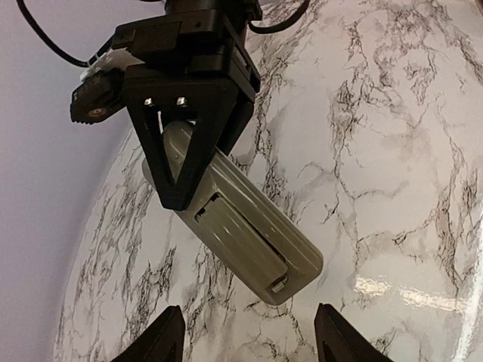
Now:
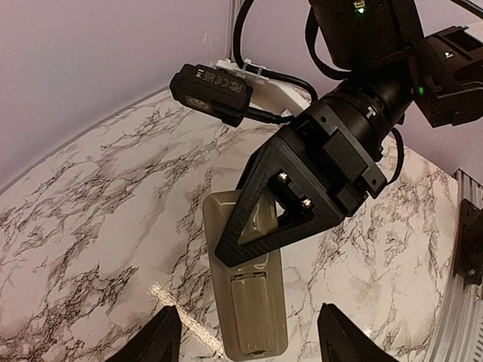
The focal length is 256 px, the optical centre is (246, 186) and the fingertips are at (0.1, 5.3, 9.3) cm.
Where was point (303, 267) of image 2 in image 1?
[321, 156]
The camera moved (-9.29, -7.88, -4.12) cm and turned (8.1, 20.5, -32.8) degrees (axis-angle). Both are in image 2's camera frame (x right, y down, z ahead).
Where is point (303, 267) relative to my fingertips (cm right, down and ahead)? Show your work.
In image 1: (321, 156)
Lens distortion: small
With the camera's turn undone = (321, 156) rotated by (-8.1, -20.5, 32.8) degrees = (226, 210)
Disparity in x = 226 - 303 = -77 px
Pixels from centre = 226 - 246 = -20 px
Depth = (focal length * move right - pixels from centre * move ahead) / disparity = (256 * (-9.29) - (-20) * (-4.12)) / (-77) = (-2378.24 - 82.4) / (-77) = -2460.64 / (-77) = 32.0 cm
Right of the camera ~ 7.5 cm
Down from the camera ~ 10.6 cm
From the fingertips = (right, down, depth) - fingertips = (7.5, 10.6, 32.0) - (0.1, 5.3, 9.3) = (7.4, 5.3, 22.7) cm
Between the fingers? no
